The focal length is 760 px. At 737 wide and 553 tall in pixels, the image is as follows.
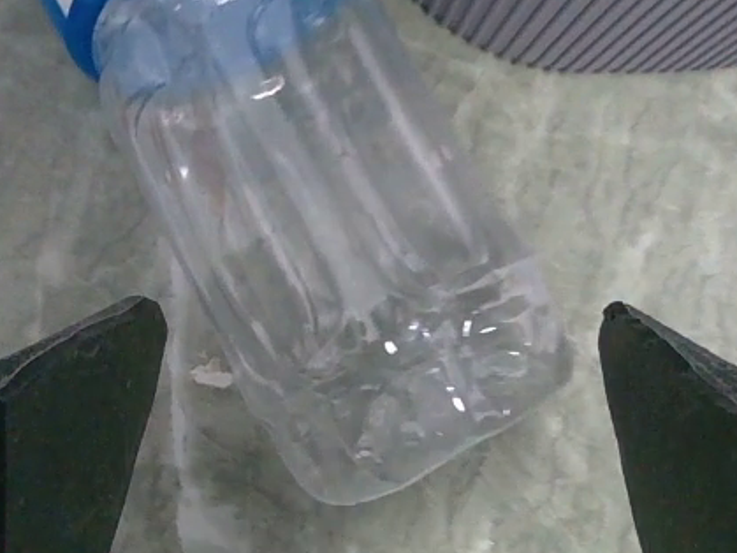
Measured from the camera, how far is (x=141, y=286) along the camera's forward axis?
174 millimetres

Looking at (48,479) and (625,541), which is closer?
(48,479)

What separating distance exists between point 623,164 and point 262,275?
11.8 cm

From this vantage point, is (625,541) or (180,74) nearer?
(180,74)

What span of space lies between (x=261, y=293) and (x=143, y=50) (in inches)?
1.91

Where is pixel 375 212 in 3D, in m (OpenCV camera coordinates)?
(0.001, -0.011, 0.125)

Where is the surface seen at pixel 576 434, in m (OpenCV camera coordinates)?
(0.051, 0.038, 0.185)

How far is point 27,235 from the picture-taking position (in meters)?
0.171

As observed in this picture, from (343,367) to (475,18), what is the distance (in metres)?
0.107

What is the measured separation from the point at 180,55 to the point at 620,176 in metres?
0.123

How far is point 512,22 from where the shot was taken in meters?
0.183

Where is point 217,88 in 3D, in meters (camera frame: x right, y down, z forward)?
(-0.025, -0.032, 0.128)

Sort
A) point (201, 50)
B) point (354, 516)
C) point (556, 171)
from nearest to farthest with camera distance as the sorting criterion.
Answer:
1. point (201, 50)
2. point (354, 516)
3. point (556, 171)

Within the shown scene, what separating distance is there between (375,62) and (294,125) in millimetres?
18

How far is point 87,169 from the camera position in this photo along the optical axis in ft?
0.578

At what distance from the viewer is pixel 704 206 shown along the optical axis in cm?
20.3

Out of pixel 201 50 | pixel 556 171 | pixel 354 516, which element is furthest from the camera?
pixel 556 171

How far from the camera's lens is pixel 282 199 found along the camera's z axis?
4.93 inches

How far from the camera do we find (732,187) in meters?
0.206

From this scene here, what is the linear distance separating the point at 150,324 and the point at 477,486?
84 mm

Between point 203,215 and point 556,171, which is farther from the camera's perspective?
point 556,171

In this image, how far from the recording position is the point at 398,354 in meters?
0.125

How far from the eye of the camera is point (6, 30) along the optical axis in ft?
0.586
